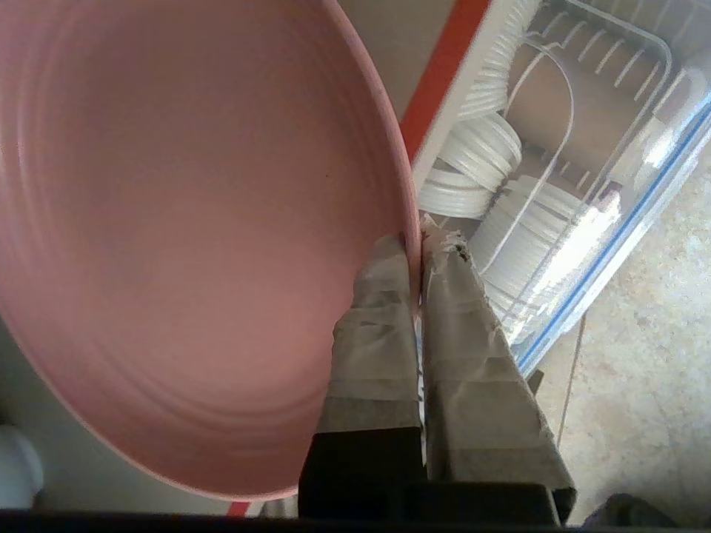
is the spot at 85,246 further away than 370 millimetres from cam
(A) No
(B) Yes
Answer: A
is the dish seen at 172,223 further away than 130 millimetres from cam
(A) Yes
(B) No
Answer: A
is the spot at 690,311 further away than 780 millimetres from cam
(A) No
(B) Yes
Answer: A
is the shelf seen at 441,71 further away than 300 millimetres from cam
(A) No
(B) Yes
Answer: A
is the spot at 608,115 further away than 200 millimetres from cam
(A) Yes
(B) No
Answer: A
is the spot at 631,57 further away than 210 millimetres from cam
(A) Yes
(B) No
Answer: A
